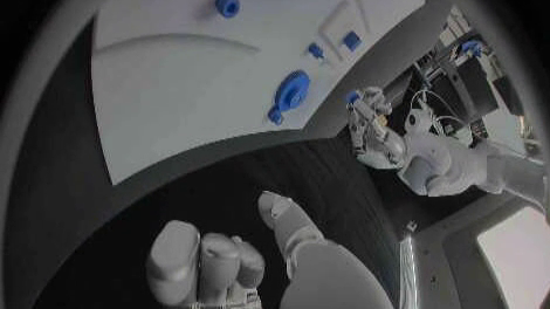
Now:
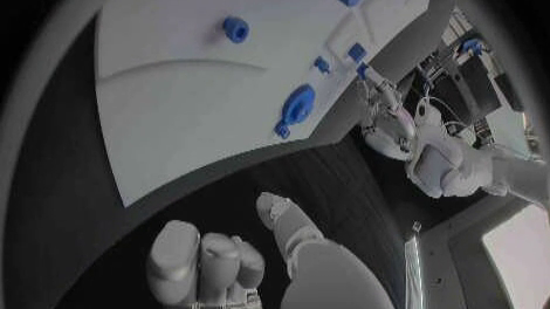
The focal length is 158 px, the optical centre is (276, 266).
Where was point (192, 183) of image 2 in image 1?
[183, 165]
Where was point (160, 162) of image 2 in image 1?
[151, 139]
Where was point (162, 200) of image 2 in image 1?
[152, 181]
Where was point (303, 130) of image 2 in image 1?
[297, 119]
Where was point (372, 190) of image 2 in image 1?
[368, 188]
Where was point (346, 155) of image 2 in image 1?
[342, 150]
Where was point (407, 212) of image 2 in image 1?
[403, 211]
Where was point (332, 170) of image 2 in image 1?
[328, 166]
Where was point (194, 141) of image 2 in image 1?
[185, 120]
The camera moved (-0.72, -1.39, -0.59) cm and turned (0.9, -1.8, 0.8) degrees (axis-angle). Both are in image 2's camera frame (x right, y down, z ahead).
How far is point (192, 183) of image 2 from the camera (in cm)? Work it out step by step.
In image 1: (183, 165)
Lens distortion: too large to triangulate
Estimated depth: about 18.9 cm
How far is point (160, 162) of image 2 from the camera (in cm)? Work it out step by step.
In image 1: (151, 139)
Lens distortion: too large to triangulate
Estimated depth: about 11.5 cm
